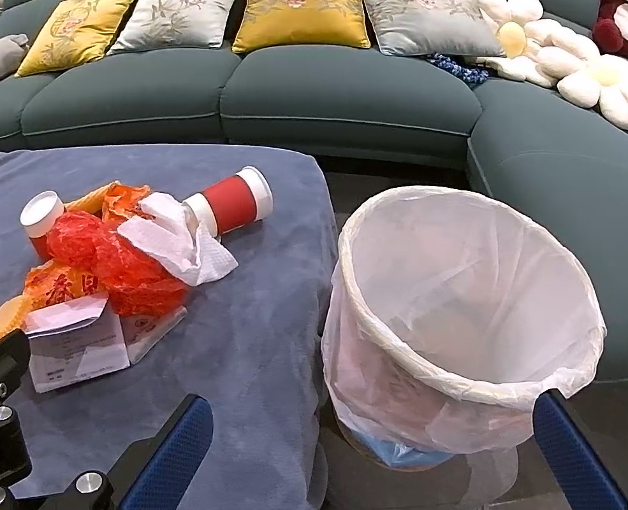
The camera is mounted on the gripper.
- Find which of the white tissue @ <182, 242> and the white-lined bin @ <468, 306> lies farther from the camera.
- the white-lined bin
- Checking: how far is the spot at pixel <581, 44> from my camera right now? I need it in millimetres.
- approx. 1099 mm
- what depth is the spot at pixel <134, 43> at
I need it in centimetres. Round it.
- approx. 112 cm
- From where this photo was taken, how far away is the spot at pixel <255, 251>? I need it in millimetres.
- approx. 437 mm
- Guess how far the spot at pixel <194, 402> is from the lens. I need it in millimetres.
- approx. 103 mm
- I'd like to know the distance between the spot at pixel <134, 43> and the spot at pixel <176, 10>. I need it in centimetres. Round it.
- approx. 18 cm
